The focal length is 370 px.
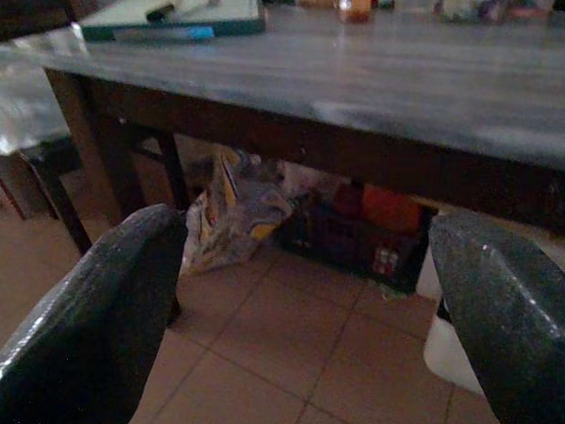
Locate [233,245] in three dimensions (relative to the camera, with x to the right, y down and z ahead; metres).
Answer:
(-0.139, 0.093, 1.050)

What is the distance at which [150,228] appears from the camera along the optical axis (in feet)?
0.26

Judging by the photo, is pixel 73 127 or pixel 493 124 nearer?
pixel 493 124

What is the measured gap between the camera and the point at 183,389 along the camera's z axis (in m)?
0.84

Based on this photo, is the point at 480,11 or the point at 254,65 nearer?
the point at 254,65

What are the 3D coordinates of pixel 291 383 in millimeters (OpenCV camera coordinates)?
(19, 386, 842)

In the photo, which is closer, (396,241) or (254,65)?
(254,65)

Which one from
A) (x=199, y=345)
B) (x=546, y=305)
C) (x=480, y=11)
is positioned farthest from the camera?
(x=199, y=345)

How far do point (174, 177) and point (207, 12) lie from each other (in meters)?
0.68

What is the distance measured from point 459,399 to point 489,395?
876 mm

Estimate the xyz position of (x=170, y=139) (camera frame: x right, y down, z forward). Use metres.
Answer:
(-0.331, -0.213, 1.095)

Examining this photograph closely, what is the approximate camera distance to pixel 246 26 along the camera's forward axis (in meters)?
0.53

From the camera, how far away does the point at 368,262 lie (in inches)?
41.11

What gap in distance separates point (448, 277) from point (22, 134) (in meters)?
1.02

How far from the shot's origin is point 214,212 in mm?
1062

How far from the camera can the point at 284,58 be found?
0.43m

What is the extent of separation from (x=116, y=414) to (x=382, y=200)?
2.988 ft

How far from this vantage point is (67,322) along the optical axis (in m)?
0.06

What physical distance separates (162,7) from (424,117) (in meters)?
0.46

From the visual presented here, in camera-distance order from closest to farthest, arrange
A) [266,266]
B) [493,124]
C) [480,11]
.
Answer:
1. [493,124]
2. [480,11]
3. [266,266]

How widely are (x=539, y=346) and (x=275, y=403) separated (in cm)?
85.0

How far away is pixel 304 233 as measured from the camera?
3.606 ft

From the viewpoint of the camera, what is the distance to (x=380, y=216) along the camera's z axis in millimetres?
954
